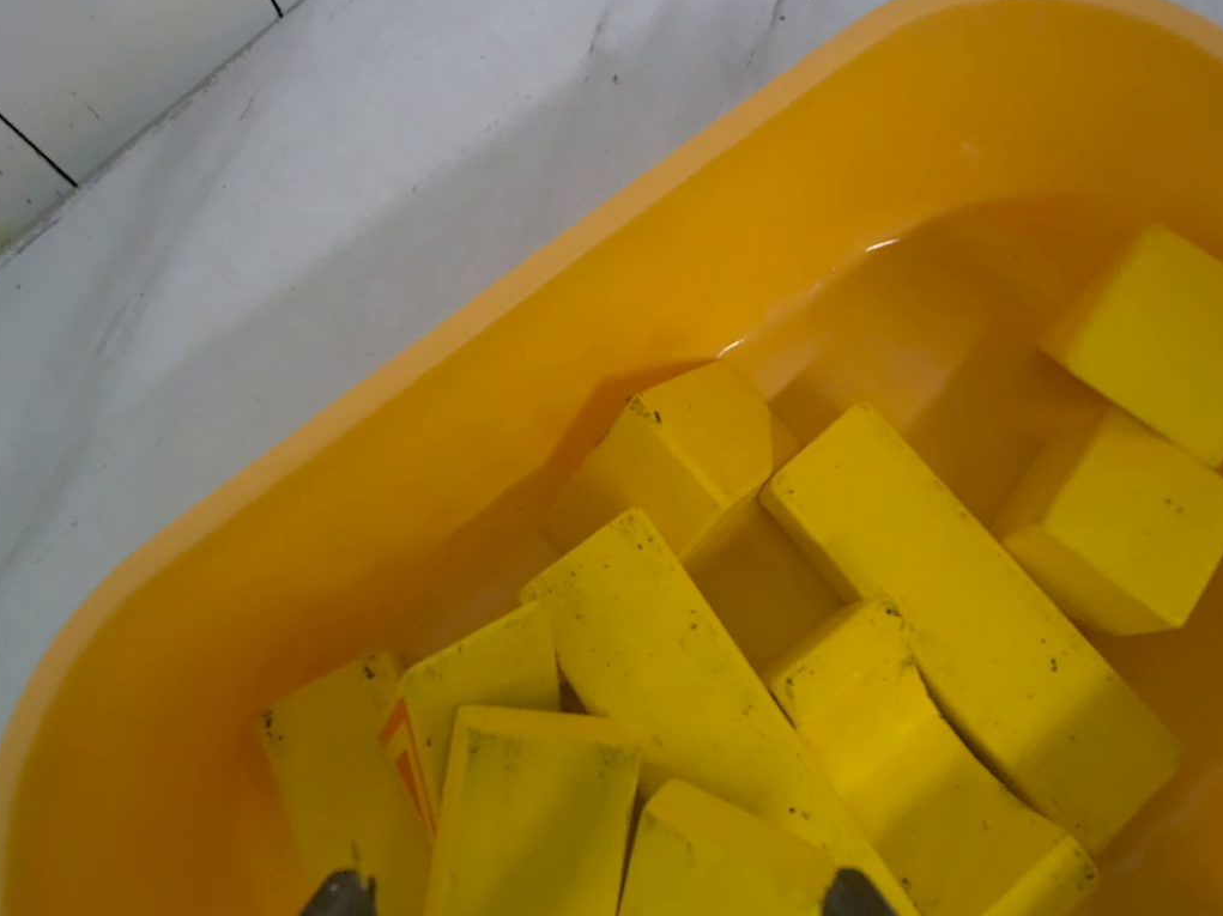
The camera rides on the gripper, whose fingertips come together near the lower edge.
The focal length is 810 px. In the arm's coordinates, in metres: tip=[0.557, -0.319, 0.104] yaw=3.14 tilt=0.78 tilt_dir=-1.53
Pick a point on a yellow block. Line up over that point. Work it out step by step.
Yellow block: at (542, 768)
Going straight down, the gripper lands at: (587, 857)
Error right in the picture ≈ -0.007 m
Error up in the picture ≈ 0.012 m
Picture right, in the arm's axes = (cos(yaw), sin(yaw)) = (cos(3.14), sin(3.14)) = (-1.000, 0.002)
Picture up, in the arm's axes = (-sin(yaw), cos(yaw)) = (-0.002, -1.000)
Move = error right · picture right + error up · picture up = -0.007 · (-1.000, 0.002) + 0.012 · (-0.002, -1.000) = (0.007, -0.012) m
Target = tip + move = (0.557, -0.319) + (0.007, -0.012) = (0.564, -0.331) m
Length of the move = √(0.007² + (-0.012)²) = 0.014 m
Lined up to begin with (within 0.02 m)? 0.014 < 0.02, so yes
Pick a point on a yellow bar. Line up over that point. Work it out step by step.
Yellow bar: at (1053, 719)
Going straight down, the gripper lands at: (587, 857)
Error right in the picture ≈ 0.090 m
Error up in the picture ≈ 0.019 m
Picture right, in the arm's axes = (cos(yaw), sin(yaw)) = (cos(3.14), sin(3.14)) = (-1.000, 0.002)
Picture up, in the arm's axes = (-sin(yaw), cos(yaw)) = (-0.002, -1.000)
Move = error right · picture right + error up · picture up = 0.090 · (-1.000, 0.002) + 0.019 · (-0.002, -1.000) = (-0.090, -0.019) m
Target = tip + move = (0.557, -0.319) + (-0.090, -0.019) = (0.467, -0.338) m
Length of the move = √((-0.090)² + (-0.019)²) = 0.092 m
Lined up to begin with (within 0.02 m)? 0.092 ≥ 0.02, so no
